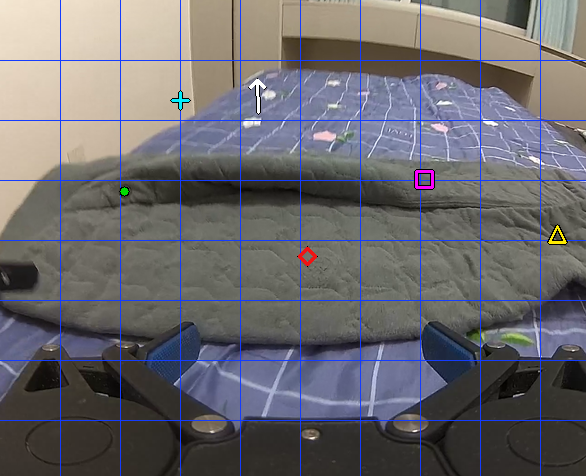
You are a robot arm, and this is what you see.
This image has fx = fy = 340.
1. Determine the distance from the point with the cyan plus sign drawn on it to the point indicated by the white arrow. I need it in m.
0.905 m
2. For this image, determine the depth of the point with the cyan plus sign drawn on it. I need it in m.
1.778 m
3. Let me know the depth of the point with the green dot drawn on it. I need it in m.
0.380 m
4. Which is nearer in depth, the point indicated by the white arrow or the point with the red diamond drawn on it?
The point with the red diamond drawn on it
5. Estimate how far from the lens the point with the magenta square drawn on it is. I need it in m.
0.379 m
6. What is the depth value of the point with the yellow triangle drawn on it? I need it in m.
0.309 m
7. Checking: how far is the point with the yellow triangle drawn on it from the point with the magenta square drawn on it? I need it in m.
0.177 m
